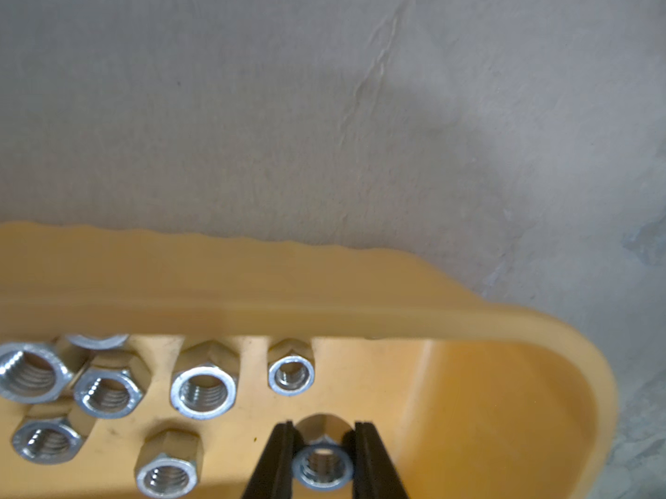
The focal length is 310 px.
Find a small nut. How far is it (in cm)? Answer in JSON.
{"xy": [115, 378], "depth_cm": 10.9}
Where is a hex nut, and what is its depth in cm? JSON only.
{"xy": [53, 431], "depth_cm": 11.9}
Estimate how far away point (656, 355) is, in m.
0.173
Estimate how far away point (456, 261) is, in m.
0.126
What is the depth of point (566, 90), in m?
0.108
